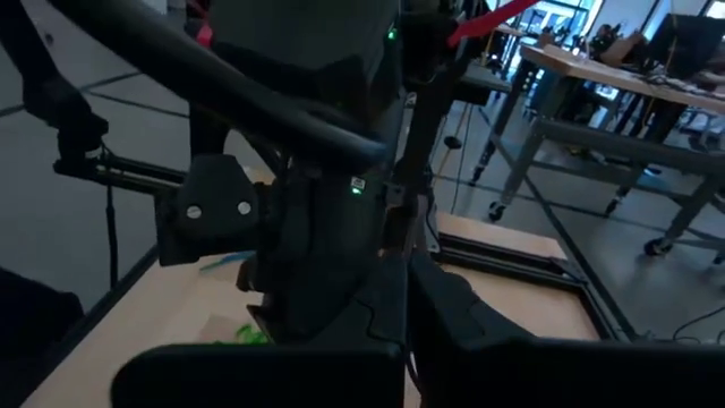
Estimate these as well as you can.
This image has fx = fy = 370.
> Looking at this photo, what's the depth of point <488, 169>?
Somewhere near 316.3 cm.
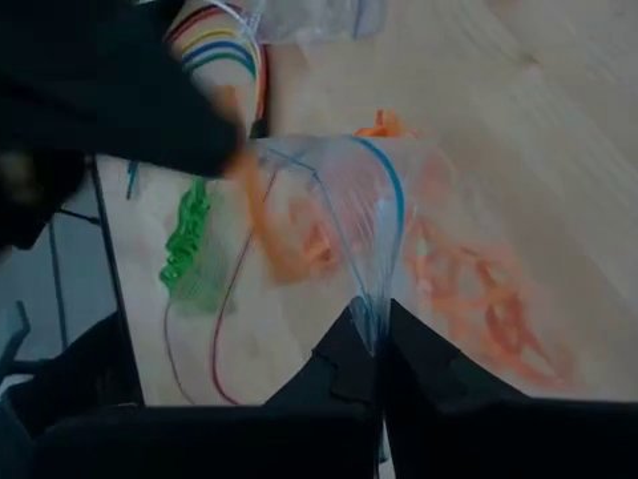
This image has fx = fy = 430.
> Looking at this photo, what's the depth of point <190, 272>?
Somewhere near 45.9 cm.
